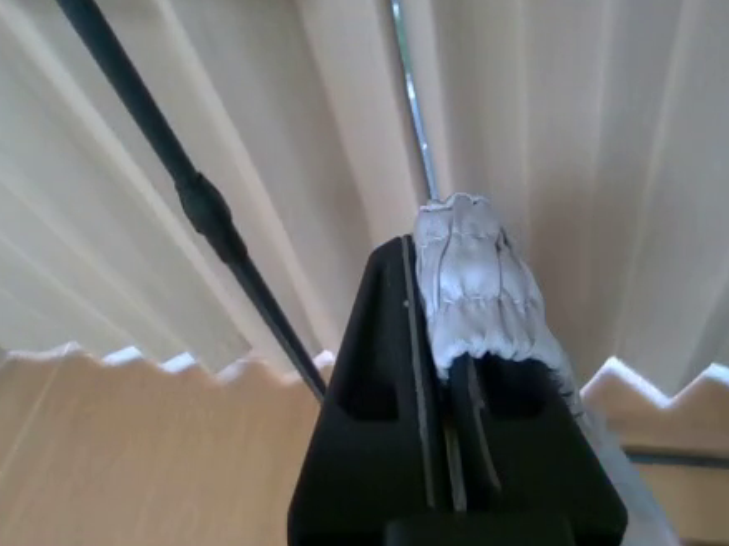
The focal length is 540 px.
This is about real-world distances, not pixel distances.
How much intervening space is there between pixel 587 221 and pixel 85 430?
128.2cm

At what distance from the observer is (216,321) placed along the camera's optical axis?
1.21m

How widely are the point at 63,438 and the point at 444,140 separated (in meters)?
1.26

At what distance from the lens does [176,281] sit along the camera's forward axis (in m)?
1.07

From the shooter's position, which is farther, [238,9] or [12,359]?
[12,359]

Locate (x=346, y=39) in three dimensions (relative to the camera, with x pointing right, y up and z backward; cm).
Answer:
(-1.8, 25.2, -58.7)

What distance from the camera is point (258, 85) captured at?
0.64 metres

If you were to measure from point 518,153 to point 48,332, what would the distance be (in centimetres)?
126.3

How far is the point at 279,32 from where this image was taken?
0.62 metres

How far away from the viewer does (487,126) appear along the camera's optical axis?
2.208 ft

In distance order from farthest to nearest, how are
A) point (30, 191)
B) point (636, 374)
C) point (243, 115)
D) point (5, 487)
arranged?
point (5, 487)
point (636, 374)
point (30, 191)
point (243, 115)

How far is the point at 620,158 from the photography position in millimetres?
673

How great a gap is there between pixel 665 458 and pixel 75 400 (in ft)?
4.58

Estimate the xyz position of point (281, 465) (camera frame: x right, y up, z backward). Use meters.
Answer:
(-0.180, -0.426, -1.209)

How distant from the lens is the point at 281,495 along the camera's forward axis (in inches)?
46.03

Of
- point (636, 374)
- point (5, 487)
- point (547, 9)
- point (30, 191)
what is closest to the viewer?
point (547, 9)

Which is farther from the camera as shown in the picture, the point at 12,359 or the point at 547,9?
the point at 12,359

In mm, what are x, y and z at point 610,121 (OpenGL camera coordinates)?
(286, 175, -618)

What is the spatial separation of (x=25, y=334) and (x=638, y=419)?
148.9 cm

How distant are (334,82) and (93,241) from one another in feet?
1.81

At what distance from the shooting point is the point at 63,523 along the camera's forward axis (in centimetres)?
125.6

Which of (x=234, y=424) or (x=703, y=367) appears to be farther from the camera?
(x=234, y=424)

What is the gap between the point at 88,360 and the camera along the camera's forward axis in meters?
1.51
